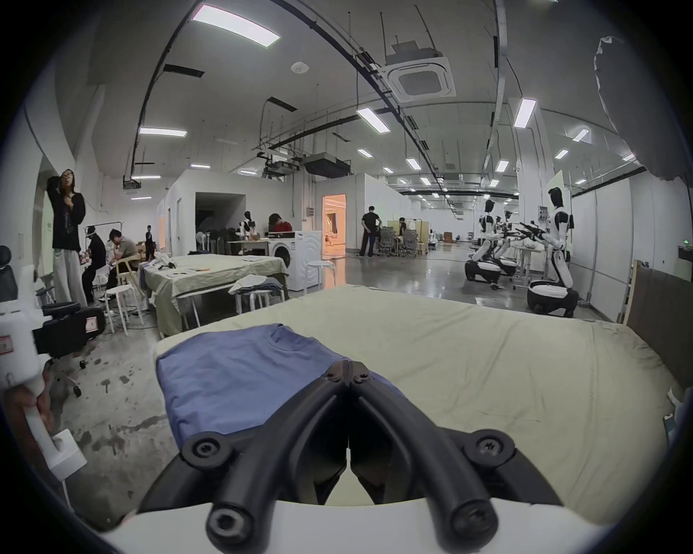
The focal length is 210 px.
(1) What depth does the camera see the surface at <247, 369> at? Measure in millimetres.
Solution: 453 mm
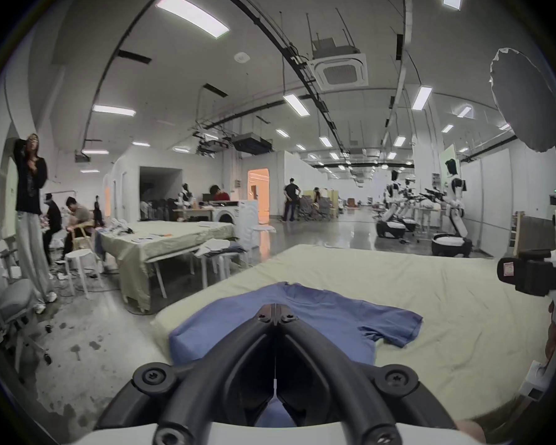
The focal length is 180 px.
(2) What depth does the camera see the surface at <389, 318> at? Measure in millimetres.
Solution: 393 mm
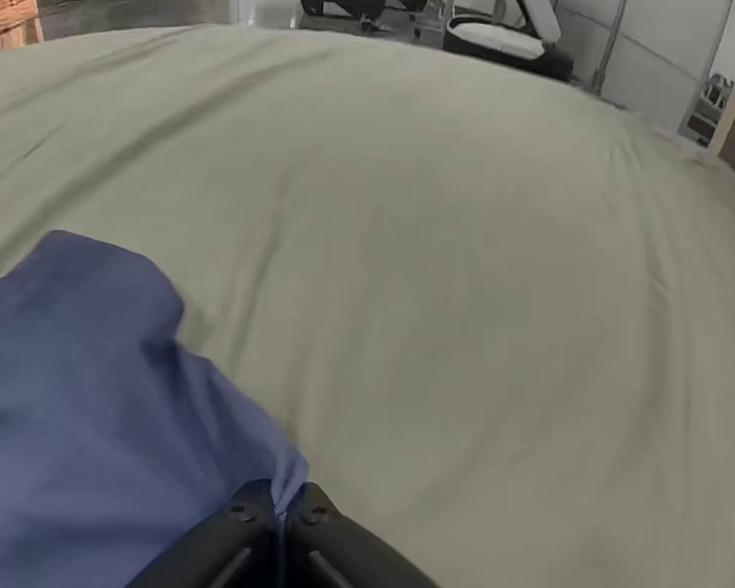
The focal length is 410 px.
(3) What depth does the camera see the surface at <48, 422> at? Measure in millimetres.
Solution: 87 mm
